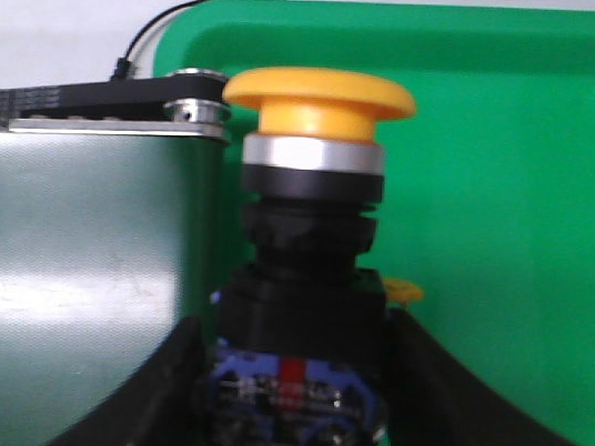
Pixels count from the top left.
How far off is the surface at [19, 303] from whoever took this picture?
19.6 cm.
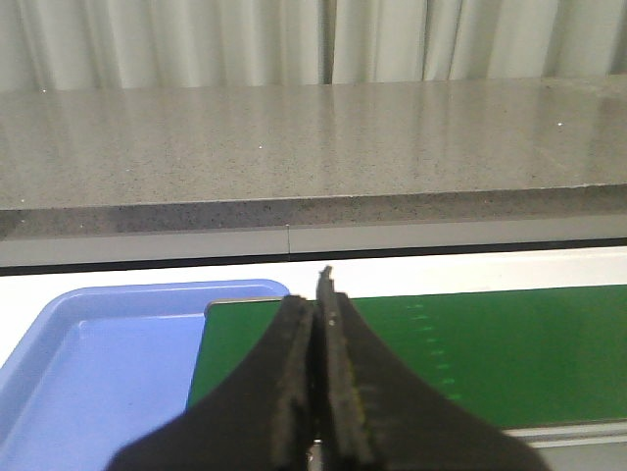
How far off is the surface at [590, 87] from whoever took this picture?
106.0 cm.
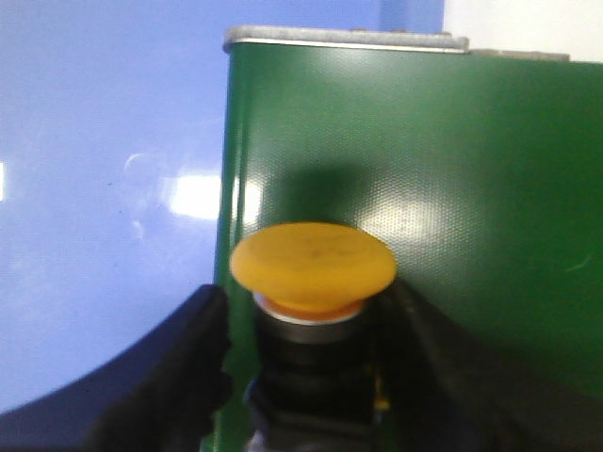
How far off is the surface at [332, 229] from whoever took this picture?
13.5 cm.
